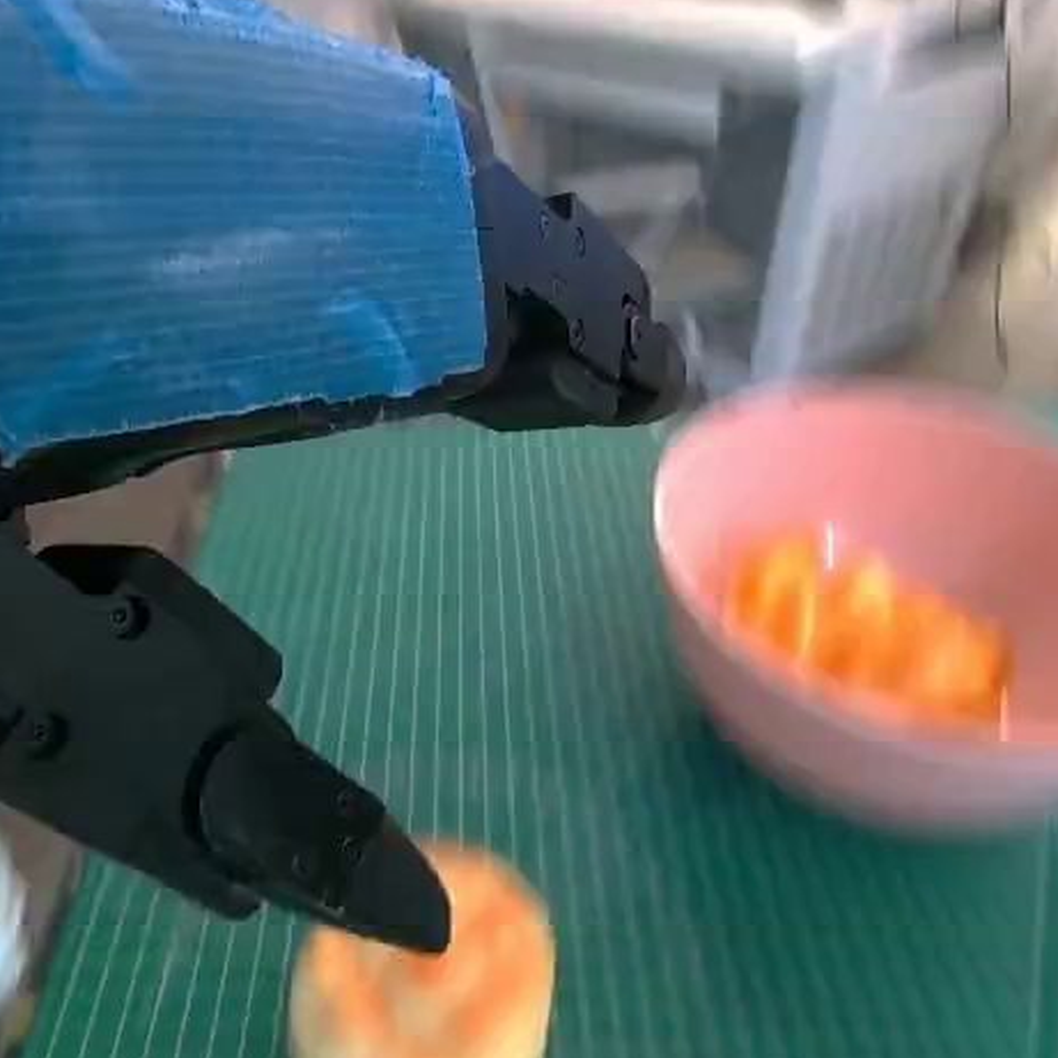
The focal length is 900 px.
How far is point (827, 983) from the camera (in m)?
0.293
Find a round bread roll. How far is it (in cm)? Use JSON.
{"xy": [372, 1008], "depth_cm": 24.6}
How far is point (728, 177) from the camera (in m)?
1.389
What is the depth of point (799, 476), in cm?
39.9
